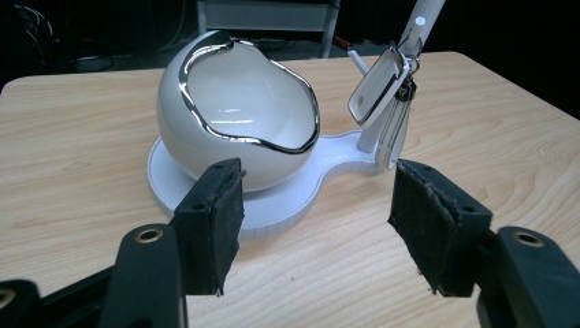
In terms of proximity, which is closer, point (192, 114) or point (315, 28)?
point (192, 114)

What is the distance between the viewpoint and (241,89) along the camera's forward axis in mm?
288

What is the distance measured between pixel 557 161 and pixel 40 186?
600 millimetres

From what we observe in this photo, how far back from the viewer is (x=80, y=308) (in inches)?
2.37

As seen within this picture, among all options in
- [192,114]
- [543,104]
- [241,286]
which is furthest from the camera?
[543,104]

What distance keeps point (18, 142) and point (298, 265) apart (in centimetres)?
29.3

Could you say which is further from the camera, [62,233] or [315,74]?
[315,74]

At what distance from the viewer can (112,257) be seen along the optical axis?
22.0 cm

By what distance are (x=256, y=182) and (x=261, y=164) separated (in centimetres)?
2.0

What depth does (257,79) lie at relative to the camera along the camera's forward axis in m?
0.29

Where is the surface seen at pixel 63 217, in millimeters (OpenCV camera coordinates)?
(-182, 43, 236)

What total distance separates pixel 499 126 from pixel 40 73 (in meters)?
1.63

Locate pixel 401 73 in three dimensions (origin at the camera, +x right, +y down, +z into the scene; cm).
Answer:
(9.1, -7.4, 24.1)

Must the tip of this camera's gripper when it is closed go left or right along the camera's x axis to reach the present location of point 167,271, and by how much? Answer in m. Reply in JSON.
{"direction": "left", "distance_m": 0.033}

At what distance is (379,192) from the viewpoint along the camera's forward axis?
1.025 ft

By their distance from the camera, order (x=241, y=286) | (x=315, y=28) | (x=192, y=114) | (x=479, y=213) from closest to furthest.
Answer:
(x=479, y=213)
(x=192, y=114)
(x=241, y=286)
(x=315, y=28)

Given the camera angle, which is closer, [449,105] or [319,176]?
[319,176]

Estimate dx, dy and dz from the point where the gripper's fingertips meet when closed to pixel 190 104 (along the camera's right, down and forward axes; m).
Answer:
(-0.075, -0.047, 0.083)

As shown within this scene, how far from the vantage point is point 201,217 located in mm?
70

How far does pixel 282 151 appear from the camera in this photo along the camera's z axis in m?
0.22

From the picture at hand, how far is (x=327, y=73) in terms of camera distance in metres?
0.49

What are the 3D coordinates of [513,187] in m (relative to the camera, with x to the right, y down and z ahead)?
(0.265, 0.028, 0.349)

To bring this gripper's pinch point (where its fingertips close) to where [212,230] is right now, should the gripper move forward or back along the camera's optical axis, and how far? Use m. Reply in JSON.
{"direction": "back", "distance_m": 0.041}

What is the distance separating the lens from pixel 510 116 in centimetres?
47.7

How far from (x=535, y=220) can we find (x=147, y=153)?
16.35 inches

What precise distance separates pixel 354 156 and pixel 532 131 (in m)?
0.33

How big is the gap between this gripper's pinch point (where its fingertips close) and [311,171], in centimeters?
18.7
